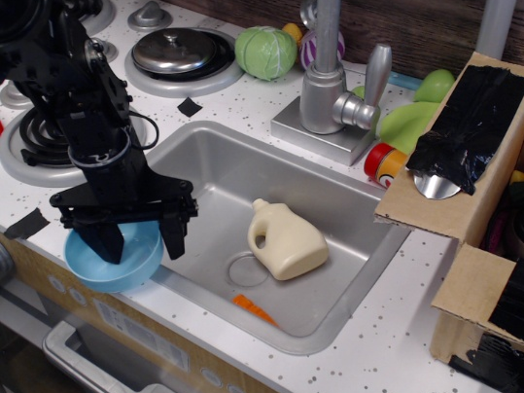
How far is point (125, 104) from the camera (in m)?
0.390
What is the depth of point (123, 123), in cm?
37.8
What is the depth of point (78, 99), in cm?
36.8
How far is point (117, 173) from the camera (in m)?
0.395
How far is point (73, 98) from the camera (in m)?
0.369
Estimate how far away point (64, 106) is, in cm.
36.4
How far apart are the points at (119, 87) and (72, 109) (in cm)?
3.4
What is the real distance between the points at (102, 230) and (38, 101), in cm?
12.3
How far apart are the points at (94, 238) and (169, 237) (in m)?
0.055
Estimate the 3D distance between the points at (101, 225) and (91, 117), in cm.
10.7
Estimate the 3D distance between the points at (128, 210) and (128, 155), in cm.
5.0
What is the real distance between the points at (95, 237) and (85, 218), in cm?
1.7
